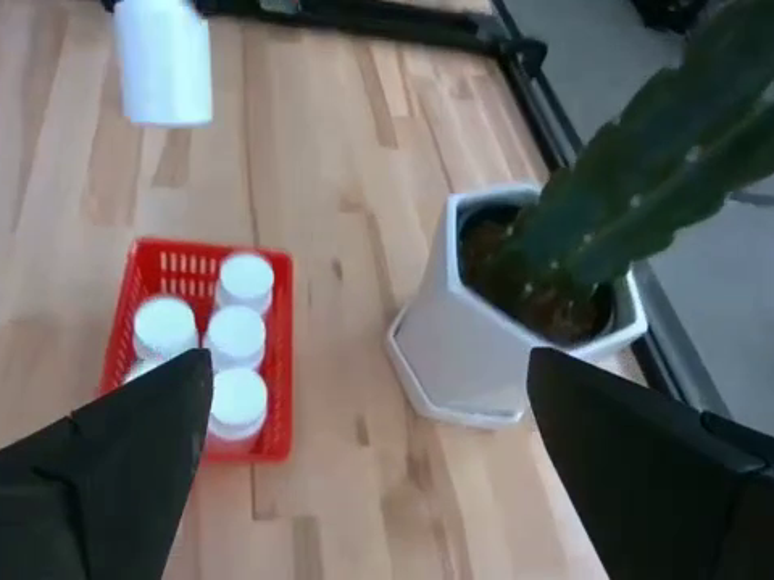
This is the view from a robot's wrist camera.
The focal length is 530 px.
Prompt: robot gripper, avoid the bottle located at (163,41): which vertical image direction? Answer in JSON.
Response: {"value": "down"}

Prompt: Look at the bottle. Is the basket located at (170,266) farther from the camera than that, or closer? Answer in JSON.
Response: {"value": "farther"}

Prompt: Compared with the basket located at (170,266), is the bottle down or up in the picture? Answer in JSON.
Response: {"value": "up"}

